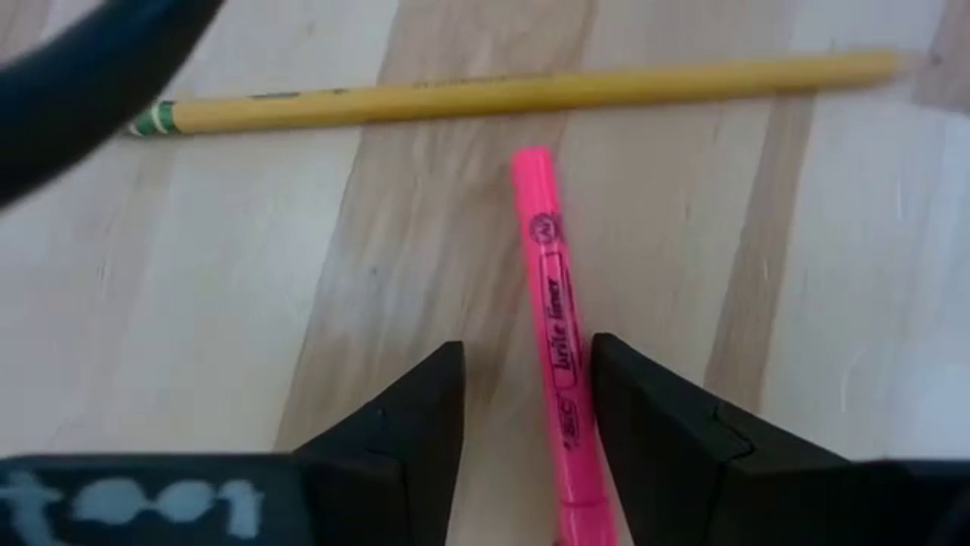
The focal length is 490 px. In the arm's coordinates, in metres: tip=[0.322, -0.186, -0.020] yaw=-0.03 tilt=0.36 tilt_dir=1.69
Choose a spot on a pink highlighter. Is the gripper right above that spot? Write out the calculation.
Pink highlighter: pixel (556, 338)
Going straight down, the gripper lands at: (533, 363)
Error right in the picture ≈ 0.004 m
Error up in the picture ≈ 0.007 m
Picture right, in the arm's axes = (cos(yaw), sin(yaw)) = (cos(-0.03), sin(-0.03)) = (1.000, -0.030)
Picture up, in the arm's axes = (-sin(yaw), cos(yaw)) = (0.030, 1.000)
Move = error right * picture right + error up * picture up = 0.004 * (1.000, -0.030) + 0.007 * (0.030, 1.000) = (0.004, 0.007) m
New position = tip + move = (0.322, -0.186) + (0.004, 0.007) = (0.326, -0.179) m
Length of the move = sqrt(0.004^2 + 0.007^2) = 0.008 m
Lined up (within 0.02 m)? 0.008 < 0.02, so yes
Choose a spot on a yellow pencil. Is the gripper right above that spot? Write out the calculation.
Yellow pencil: pixel (490, 96)
Going straight down, the gripper lands at: (533, 363)
Error right in the picture ≈ -0.009 m
Error up in the picture ≈ 0.055 m
Picture right, in the arm's axes = (cos(yaw), sin(yaw)) = (cos(-0.03), sin(-0.03)) = (1.000, -0.030)
Picture up, in the arm's axes = (-sin(yaw), cos(yaw)) = (0.030, 1.000)
Move = error right * picture right + error up * picture up = -0.009 * (1.000, -0.030) + 0.055 * (0.030, 1.000) = (-0.007, 0.055) m
New position = tip + move = (0.322, -0.186) + (-0.007, 0.055) = (0.315, -0.131) m
Length of the move = sqrt((-0.007)^2 + 0.055^2) = 0.055 m
Lined up (within 0.02 m)? 0.055 >= 0.02, so no
